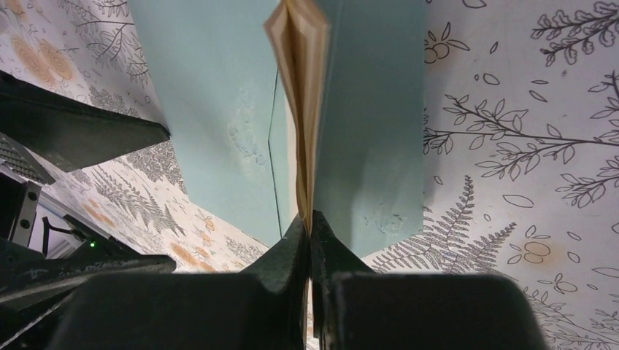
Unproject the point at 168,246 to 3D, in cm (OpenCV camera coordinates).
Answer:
(-18.2, 8.5, 39.6)

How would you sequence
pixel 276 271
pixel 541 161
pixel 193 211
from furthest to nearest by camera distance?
pixel 193 211 → pixel 541 161 → pixel 276 271

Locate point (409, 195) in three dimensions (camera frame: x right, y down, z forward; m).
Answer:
(0.043, 0.007, 0.138)

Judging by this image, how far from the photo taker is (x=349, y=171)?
13.6 cm

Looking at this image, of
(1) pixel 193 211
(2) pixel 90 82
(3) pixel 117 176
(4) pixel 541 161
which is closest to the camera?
(4) pixel 541 161

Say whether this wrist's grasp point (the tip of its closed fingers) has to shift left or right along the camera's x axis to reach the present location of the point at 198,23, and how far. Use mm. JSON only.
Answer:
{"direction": "left", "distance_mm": 50}

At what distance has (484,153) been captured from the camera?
0.374 ft

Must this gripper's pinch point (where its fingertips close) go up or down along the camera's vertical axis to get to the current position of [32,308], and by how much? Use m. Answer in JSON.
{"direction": "down", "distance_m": 0.038}

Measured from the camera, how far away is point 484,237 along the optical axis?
0.456 feet

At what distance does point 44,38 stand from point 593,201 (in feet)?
1.041

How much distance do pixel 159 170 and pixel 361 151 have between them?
0.200 metres

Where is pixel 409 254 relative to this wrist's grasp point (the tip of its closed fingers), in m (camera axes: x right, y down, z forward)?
(0.054, 0.023, 0.022)

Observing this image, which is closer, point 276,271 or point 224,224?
point 276,271

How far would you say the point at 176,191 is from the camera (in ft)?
0.895

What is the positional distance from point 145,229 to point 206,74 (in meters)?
0.312

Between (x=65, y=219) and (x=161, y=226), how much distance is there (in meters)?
0.387

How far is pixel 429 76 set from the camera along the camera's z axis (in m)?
0.106

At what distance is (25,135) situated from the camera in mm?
180

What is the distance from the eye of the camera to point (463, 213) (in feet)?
0.446

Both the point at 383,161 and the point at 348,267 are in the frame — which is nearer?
the point at 348,267

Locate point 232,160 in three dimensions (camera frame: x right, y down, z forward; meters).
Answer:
(-0.050, -0.011, 0.197)

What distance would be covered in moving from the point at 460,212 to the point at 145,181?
269 mm

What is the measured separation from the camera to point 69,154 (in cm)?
19.8

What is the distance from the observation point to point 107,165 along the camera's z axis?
12.41 inches

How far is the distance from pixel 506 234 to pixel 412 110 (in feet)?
0.226

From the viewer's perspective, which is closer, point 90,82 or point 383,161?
point 383,161

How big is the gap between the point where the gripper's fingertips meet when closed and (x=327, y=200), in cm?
1.1
